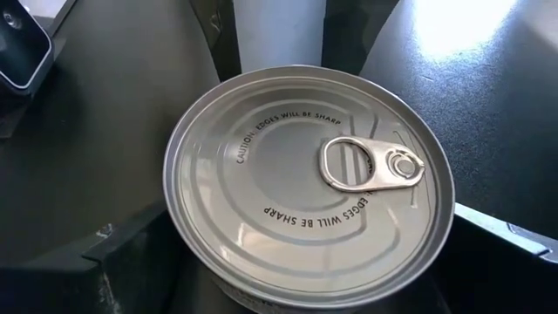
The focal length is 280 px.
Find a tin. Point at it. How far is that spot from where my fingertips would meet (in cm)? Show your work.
Where the fingertips would meet: at (306, 206), depth ≈ 10.9 cm
Tin: at (310, 182), depth ≈ 8.5 cm
Forward = object depth − fingertip depth = 8.5 − 10.9 = -2.4 cm
Right of the fingertips ≈ -0.1 cm
Down from the fingertips ≈ -1.1 cm
Total distance = √(forward² + right² + down²) = √((-2.4)² + (-0.1)² + (-1.1)²) = 2.6 cm
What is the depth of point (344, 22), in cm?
10.9
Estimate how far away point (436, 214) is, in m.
0.08
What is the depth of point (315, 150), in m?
0.09
